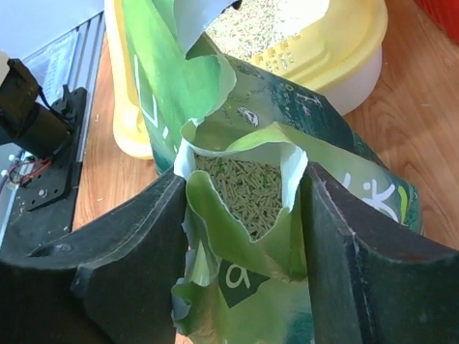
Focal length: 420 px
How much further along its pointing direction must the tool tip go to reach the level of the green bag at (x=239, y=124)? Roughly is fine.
17 mm
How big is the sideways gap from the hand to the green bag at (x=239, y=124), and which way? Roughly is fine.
Left 2 mm
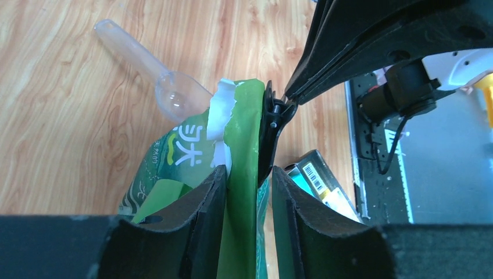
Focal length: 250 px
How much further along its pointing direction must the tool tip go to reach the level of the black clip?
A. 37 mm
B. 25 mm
A.
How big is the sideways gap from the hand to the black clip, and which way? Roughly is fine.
Right 19 mm
